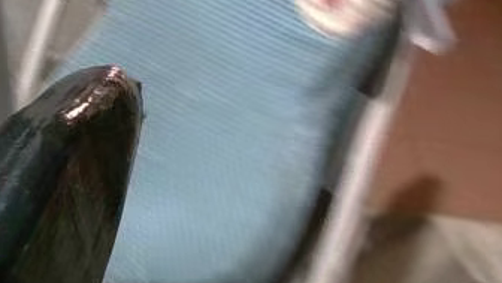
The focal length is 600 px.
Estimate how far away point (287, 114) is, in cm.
56.2
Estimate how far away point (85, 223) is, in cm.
7.6
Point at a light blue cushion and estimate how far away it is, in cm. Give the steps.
Position in the image: (250, 89)
Endpoints: (96, 25), (339, 126)
Apparent size = √((339 − 96)² + (126 − 25)²) = 263 px
Actual size ≈ 26.9 cm
Distance from the camera = focal length × actual size / apparent size = 600 × 26.9 / 263 = 61.4 cm
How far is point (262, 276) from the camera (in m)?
0.56
